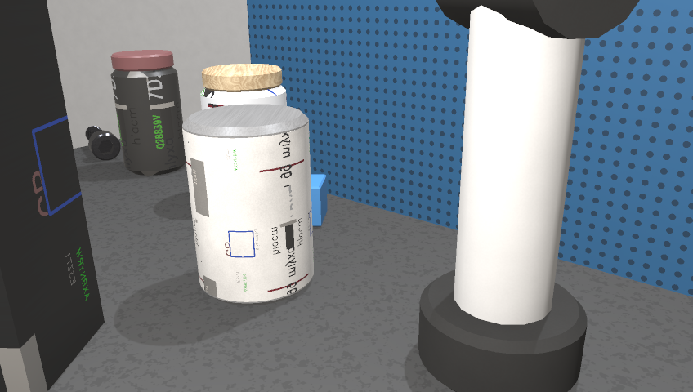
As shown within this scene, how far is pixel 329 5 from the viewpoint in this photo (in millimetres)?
760

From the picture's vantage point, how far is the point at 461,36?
2.131 feet

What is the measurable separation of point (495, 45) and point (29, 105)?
20.4 cm

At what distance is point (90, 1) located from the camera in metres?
3.443

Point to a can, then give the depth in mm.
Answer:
(251, 201), 320 mm

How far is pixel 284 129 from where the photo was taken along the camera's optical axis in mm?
317

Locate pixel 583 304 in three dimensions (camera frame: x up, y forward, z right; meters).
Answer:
(-0.065, 0.344, 0.142)

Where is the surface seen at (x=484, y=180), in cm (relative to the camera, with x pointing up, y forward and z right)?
(0.6, 24.5, 5.9)

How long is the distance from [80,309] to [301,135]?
151mm

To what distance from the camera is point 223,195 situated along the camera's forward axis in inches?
12.57

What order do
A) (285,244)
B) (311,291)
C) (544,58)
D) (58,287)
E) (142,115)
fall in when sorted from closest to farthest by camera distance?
(544,58)
(58,287)
(285,244)
(311,291)
(142,115)

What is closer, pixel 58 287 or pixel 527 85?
pixel 527 85

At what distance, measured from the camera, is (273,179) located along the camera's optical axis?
320 millimetres

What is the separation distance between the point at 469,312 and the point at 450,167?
451 millimetres

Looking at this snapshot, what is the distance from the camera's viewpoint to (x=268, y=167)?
1.038 ft

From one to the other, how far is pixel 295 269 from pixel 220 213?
0.058 metres

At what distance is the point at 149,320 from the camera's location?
33.3 cm

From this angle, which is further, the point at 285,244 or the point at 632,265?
the point at 632,265
